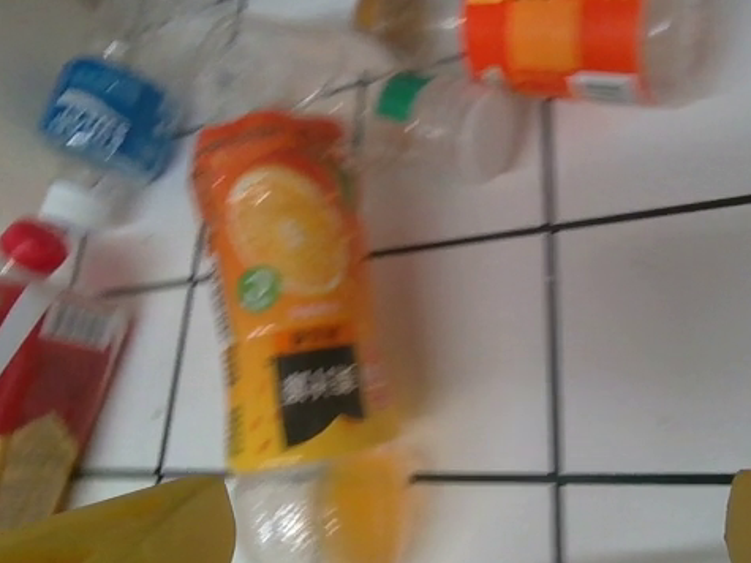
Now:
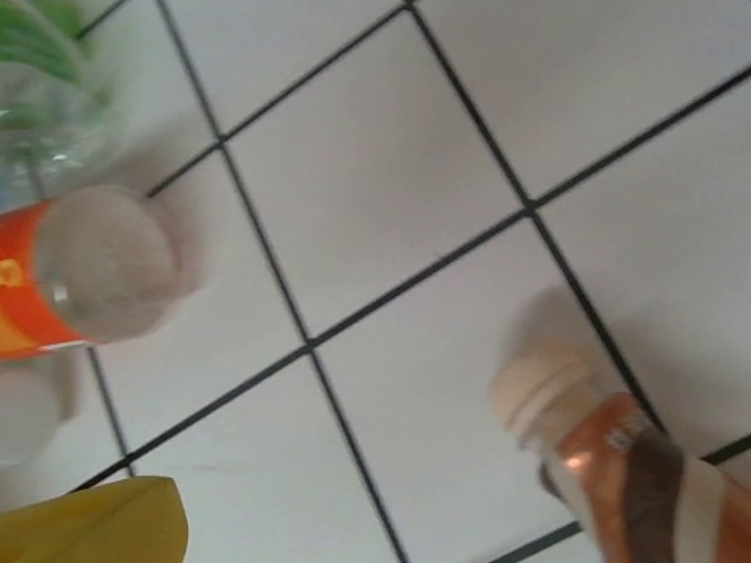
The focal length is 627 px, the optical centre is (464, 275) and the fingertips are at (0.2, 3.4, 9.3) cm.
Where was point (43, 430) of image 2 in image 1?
[493, 166]
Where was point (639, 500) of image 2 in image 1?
out of view
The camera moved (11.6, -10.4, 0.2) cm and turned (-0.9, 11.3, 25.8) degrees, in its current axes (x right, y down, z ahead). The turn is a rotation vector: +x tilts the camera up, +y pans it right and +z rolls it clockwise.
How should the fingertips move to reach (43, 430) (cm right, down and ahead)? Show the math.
In image 1: (493, 166)
Lens distortion: small
Without the rotation = (493, 166) rotated by (0.9, -11.3, -25.8) degrees = (319, 180)
Shift in x = 319 - 43 = 276 px
Pixels from centre = 319 - 464 = -145 px
Depth = (focal length × move right - pixels from centre × move ahead) / shift = (627 × 11.6 - (-145) × 0.2) / 276 = (7273.2 - (-29)) / 276 = 7302.2 / 276 = 26.5 cm
Right of the camera ≈ -18.1 cm
Down from the camera ≈ 6.6 cm
From the fingertips = (right, down, depth) - fingertips = (-18.1, 6.6, 26.5) - (0.2, 3.4, 9.3) = (-18.3, 3.2, 17.2) cm
Between the fingers? no
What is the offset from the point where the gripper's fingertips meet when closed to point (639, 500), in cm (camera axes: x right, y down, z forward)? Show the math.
In image 1: out of view, so can't triangulate
Depth ≈ 15.7 cm
Right of the camera = (x - centre x) × depth / focal length = (639 - 464) × 15.7 / 627 = 4.4 cm
Down from the camera = (y - centre y) × depth / focal length = (500 - 275) × 15.7 / 627 = 5.6 cm
From the fingertips = (right, down, depth) - fingertips = (4.4, 5.6, 15.7) - (0.2, 3.4, 9.3) = (4.2, 2.2, 6.4) cm
Between the fingers? no
